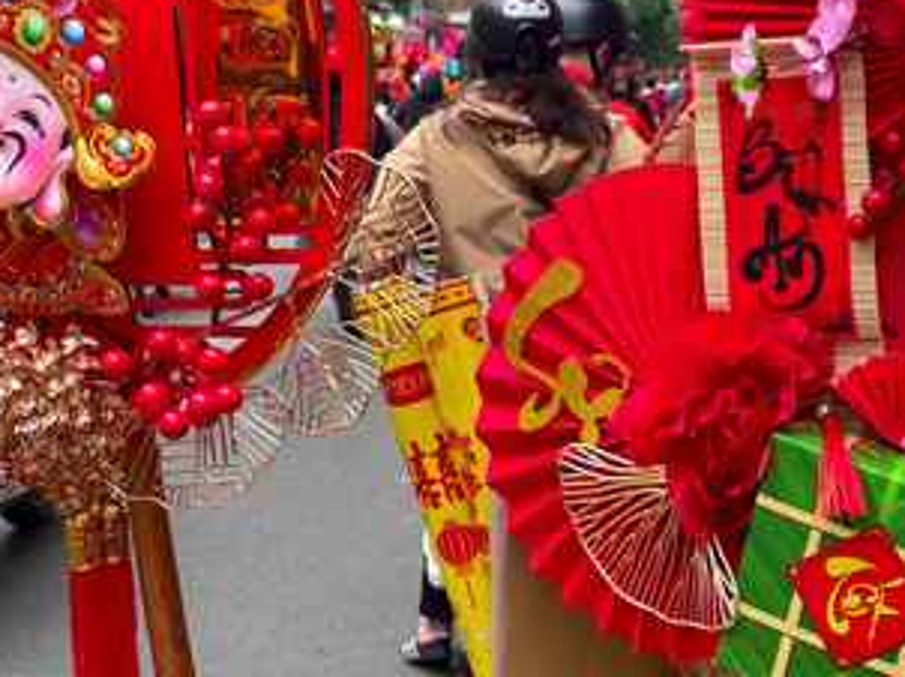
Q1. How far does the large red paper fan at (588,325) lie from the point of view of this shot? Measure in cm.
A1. 168.4cm.

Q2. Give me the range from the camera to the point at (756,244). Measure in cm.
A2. 162.6cm.

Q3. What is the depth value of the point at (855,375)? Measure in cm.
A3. 157.9cm.

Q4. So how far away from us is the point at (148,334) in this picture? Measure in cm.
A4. 184.3cm.

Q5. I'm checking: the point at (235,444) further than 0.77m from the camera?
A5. Yes.

